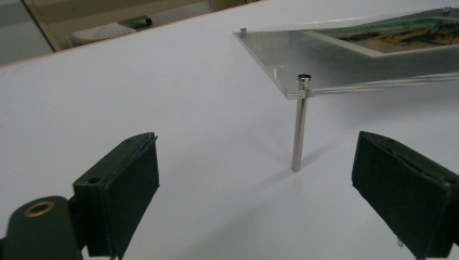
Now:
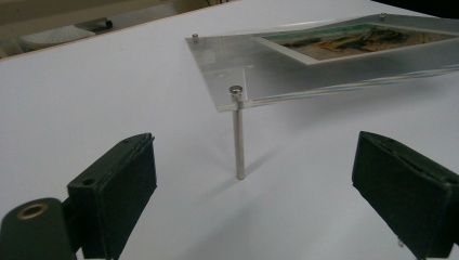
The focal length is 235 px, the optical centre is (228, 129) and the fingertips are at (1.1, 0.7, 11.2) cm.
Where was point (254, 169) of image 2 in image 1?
[311, 162]
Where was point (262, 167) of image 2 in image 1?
[319, 160]
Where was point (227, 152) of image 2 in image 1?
[283, 143]
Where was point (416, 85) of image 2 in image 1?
out of view
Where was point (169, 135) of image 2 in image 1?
[218, 128]
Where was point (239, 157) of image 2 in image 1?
[297, 148]
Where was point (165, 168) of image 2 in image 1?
[214, 159]
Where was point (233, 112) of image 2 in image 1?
[298, 101]
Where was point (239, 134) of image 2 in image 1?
[302, 125]
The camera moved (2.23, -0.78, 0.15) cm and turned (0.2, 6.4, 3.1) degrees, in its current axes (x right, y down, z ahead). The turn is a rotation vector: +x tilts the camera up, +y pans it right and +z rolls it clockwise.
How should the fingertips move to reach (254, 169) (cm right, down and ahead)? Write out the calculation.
In image 1: (311, 162)
Lens distortion: small
With the camera's turn undone = (311, 162) rotated by (-0.2, -6.4, -3.1) degrees = (284, 158)
Parallax in x = 284 - 254 = 30 px
Pixels from centre = 284 - 228 = 56 px
Depth = (focal length * move right - pixels from centre * move ahead) / parallax = (235 * 2.23 - 56 * 0.15) / 30 = (524.05 - 8.4) / 30 = 515.65 / 30 = 17.2 cm
Right of the camera = (x - centre x) * depth / focal length = (254 - 228) * 17.2 / 235 = 1.9 cm
Down from the camera = (y - centre y) * depth / focal length = (169 - 129) * 17.2 / 235 = 2.9 cm
Offset = (right, down, depth) - fingertips = (1.9, 2.9, 17.2) - (1.1, 0.7, 11.2) = (0.8, 2.2, 6.0) cm
If I closed now, would that point be between the fingertips? no
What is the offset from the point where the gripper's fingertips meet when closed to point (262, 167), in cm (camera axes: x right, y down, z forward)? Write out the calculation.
In image 1: (319, 160)
Lens distortion: small
With the camera's turn undone = (319, 160) rotated by (-0.2, -6.4, -3.1) degrees = (291, 156)
Parallax in x = 291 - 262 = 29 px
Pixels from centre = 291 - 228 = 63 px
Depth = (focal length * move right - pixels from centre * move ahead) / parallax = (235 * 2.23 - 63 * 0.15) / 29 = (524.05 - 9.45) / 29 = 514.6 / 29 = 17.7 cm
Right of the camera = (x - centre x) * depth / focal length = (262 - 228) * 17.7 / 235 = 2.6 cm
Down from the camera = (y - centre y) * depth / focal length = (167 - 129) * 17.7 / 235 = 2.9 cm
Offset = (right, down, depth) - fingertips = (2.6, 2.9, 17.7) - (1.1, 0.7, 11.2) = (1.5, 2.2, 6.5) cm
If I closed now, would that point be between the fingertips? no
